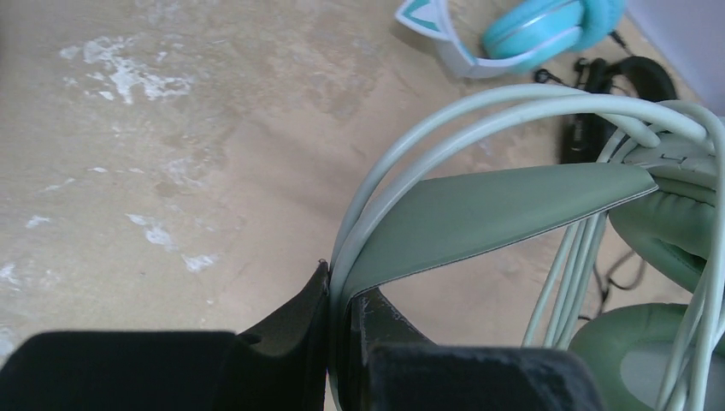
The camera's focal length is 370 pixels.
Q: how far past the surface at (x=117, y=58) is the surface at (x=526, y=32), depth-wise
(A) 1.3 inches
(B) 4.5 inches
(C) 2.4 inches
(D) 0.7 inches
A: C
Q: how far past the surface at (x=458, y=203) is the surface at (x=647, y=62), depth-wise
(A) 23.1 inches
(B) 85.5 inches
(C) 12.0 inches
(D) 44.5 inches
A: C
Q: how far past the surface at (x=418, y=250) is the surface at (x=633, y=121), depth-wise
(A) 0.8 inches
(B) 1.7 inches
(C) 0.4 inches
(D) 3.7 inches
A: A
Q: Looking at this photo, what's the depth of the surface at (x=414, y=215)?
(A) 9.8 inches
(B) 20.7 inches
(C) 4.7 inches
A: C
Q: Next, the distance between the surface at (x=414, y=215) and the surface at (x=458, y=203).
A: 0.6 inches
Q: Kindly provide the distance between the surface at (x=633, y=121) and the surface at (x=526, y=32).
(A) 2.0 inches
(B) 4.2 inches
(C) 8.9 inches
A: C
